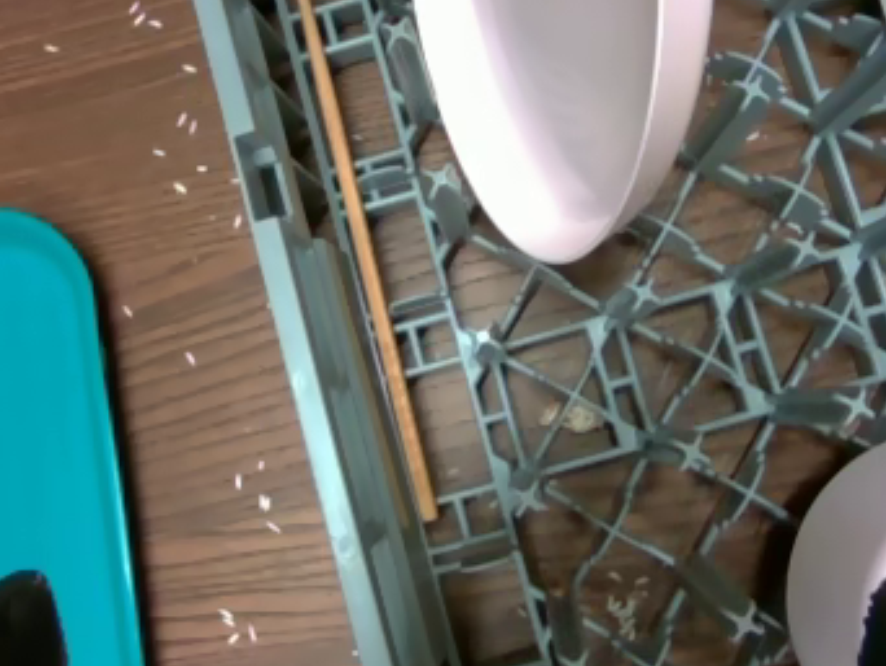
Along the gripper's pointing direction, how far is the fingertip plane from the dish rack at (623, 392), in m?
0.224 m ahead.
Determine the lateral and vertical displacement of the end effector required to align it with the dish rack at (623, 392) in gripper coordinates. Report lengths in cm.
Shift 6.5 cm to the right and 9.9 cm down.
